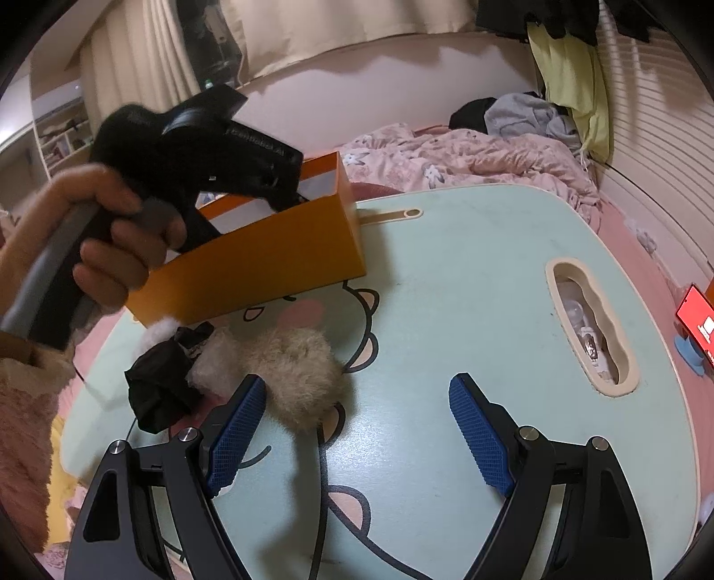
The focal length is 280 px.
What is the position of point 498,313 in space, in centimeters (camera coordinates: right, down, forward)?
(8.1, 0.6, 14.3)

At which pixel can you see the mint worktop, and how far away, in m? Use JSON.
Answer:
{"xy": [469, 290], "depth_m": 0.163}

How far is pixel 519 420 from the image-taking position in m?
0.10

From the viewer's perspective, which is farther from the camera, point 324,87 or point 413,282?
point 324,87

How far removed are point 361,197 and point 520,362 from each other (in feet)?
0.93

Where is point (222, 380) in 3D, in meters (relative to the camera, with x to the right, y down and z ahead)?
(-0.072, 0.042, 0.131)

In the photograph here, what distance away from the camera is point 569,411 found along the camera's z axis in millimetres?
91

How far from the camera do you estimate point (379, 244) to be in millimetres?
228

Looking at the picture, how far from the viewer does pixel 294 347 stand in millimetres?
129

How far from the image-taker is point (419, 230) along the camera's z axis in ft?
0.74

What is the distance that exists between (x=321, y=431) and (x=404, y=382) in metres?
0.05

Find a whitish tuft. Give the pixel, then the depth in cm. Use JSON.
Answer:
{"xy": [214, 362], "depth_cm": 13.3}

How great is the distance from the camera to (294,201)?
6.69 inches

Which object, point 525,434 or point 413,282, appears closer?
point 525,434

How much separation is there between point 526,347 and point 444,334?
0.05 metres

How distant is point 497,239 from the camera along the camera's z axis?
0.19m

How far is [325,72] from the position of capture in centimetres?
100.5

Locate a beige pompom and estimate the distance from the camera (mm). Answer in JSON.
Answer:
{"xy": [295, 375], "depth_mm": 118}

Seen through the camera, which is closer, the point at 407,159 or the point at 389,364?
the point at 389,364

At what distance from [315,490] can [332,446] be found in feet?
0.08
